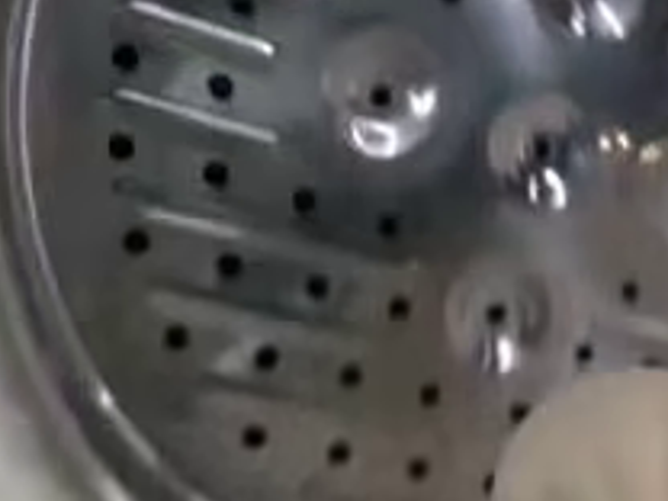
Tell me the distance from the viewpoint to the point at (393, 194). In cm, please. 31.3 cm
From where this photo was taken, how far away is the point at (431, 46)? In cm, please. 31.1 cm
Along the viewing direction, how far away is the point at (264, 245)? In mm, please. 309 mm
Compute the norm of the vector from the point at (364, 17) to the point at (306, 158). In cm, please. 4.3 cm
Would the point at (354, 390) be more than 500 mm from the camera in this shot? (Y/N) N
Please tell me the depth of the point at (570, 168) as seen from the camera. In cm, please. 31.6 cm
